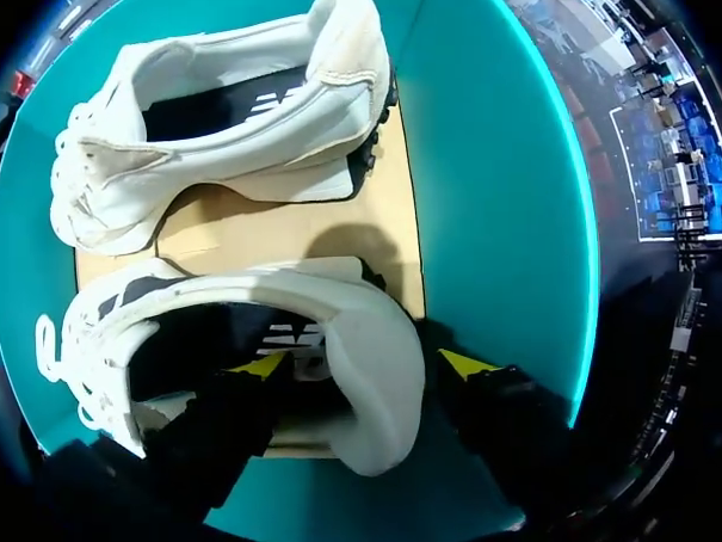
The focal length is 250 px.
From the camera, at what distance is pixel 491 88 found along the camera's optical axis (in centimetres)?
7.1

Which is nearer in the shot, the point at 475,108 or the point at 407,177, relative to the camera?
the point at 475,108

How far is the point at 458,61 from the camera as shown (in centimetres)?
8.3

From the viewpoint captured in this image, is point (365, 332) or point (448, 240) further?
point (448, 240)

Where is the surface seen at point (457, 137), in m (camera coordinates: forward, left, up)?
(0.106, -0.048, 0.065)

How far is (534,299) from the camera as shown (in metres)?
0.073

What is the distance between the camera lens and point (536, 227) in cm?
6.9

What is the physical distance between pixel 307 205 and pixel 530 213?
0.138 meters

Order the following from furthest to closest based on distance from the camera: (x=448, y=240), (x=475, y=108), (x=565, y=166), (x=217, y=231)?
(x=217, y=231)
(x=448, y=240)
(x=475, y=108)
(x=565, y=166)

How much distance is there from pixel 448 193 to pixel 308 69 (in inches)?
3.77

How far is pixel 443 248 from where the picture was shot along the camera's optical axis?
0.144 m

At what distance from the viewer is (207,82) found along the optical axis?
0.102 meters

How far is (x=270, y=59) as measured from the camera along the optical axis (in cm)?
9.8

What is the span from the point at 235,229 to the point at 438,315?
0.153 m

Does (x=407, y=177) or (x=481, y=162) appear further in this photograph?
(x=407, y=177)

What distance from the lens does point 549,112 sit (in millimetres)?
49

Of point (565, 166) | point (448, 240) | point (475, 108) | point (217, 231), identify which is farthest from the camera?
point (217, 231)

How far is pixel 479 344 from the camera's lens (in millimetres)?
113

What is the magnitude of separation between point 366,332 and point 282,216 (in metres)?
0.125

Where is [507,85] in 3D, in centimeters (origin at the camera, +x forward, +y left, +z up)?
(6.1, -5.3, 6.7)

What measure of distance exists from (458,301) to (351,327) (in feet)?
0.284

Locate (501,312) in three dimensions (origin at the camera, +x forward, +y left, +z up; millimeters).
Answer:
(94, -59, -18)

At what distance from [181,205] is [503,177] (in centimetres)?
20.8
